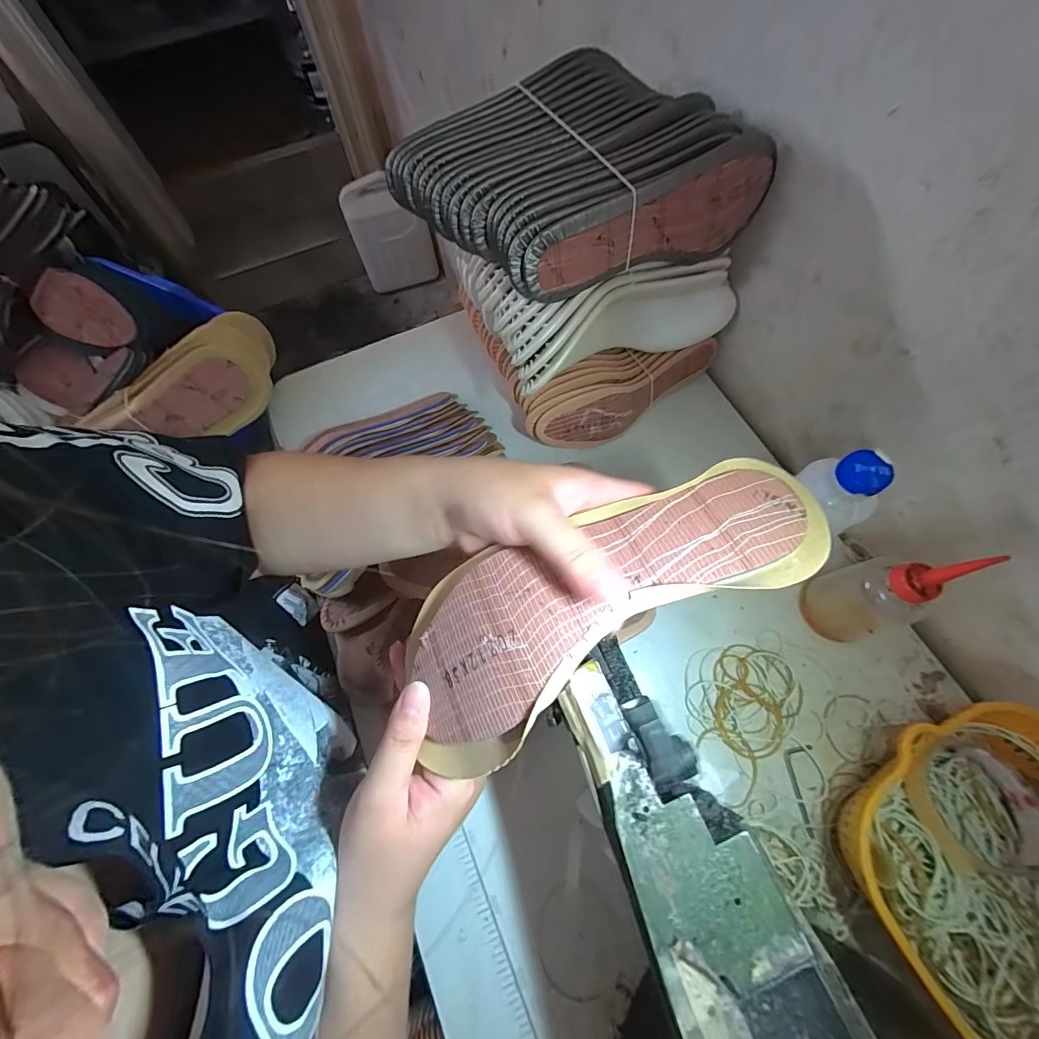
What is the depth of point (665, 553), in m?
0.217
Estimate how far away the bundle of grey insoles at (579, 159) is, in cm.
36.5
